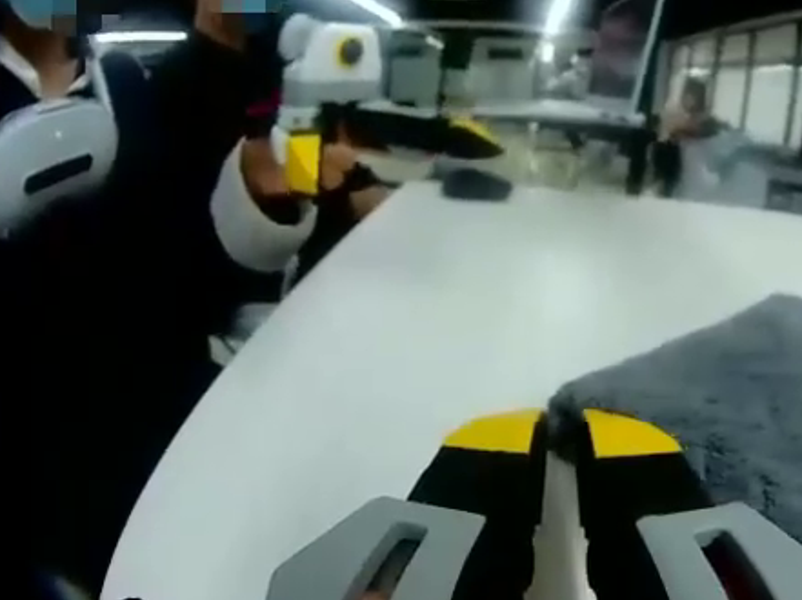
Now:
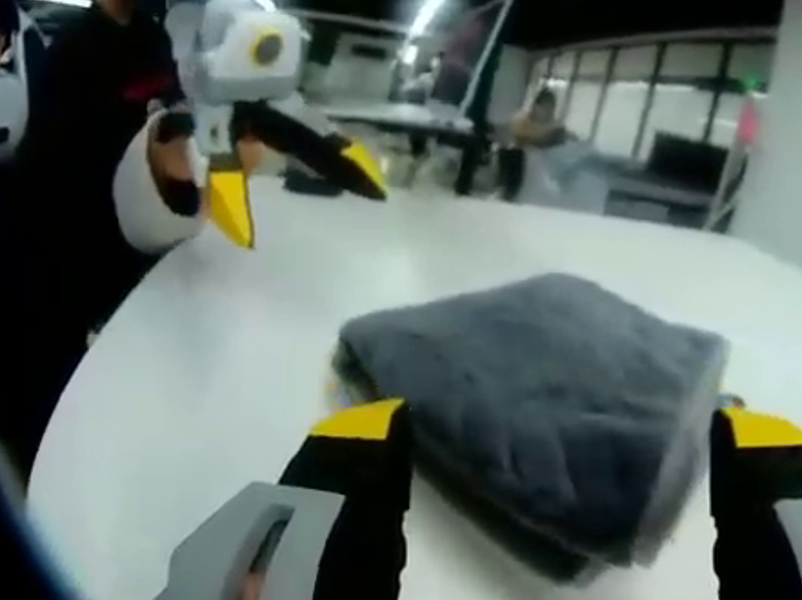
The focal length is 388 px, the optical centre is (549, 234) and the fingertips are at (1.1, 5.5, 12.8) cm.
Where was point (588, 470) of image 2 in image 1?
out of view
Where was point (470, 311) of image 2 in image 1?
[716, 357]
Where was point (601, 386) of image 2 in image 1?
out of view
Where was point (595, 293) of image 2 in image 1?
out of view
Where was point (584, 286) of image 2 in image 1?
out of view
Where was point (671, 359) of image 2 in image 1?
out of view
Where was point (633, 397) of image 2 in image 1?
out of view
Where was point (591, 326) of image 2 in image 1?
out of view
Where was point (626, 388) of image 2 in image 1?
out of view
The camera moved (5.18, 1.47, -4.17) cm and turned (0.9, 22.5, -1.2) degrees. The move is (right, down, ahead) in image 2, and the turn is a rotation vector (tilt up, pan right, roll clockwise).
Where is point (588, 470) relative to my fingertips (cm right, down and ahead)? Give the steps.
In image 1: out of view, so can't triangulate
Depth by eye: about 10.2 cm
Right of the camera: about 1.2 cm
Down from the camera: about 7.2 cm
Offset = (right, down, depth) - fingertips = (1.2, 7.2, 10.2) - (1.1, 5.5, 12.8) = (0.1, 1.7, -2.6) cm
Would closing now pinch that exact spot? maybe
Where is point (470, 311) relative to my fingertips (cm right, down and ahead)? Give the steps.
In image 1: (716, 357)
Lens distortion: too large to triangulate
Depth by eye: about 20.2 cm
Right of the camera: about -4.3 cm
Down from the camera: about 4.1 cm
Offset = (right, down, depth) - fingertips = (-4.3, 4.1, 20.2) - (1.1, 5.5, 12.8) = (-5.4, -1.4, 7.4) cm
Would closing now pinch that exact spot? no
